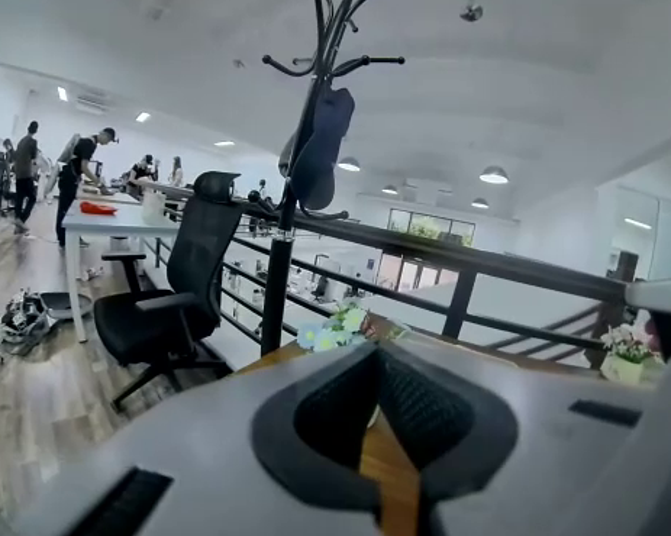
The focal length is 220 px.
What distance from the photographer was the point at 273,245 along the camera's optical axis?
47.5 centimetres

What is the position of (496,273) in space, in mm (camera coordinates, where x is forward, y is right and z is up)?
(594, 512, -31)

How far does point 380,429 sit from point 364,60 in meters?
0.662

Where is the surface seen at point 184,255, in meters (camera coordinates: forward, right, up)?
(1.073, -0.797, 0.045)

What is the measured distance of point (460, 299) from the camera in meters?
0.674

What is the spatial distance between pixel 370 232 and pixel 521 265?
537 millimetres

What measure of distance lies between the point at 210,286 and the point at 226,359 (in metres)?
0.572

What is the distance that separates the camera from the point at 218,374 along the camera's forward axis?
1242mm

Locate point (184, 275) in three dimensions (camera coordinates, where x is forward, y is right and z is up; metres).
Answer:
(1.052, -0.775, -0.058)

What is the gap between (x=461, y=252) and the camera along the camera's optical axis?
2.088 ft

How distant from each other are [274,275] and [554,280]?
2.656 feet

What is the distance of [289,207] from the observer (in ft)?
1.477

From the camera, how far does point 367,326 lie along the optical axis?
1.005 feet

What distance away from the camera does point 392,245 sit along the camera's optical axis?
29.98 inches

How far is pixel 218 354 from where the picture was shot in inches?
51.43

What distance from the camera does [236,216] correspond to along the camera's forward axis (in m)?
0.956
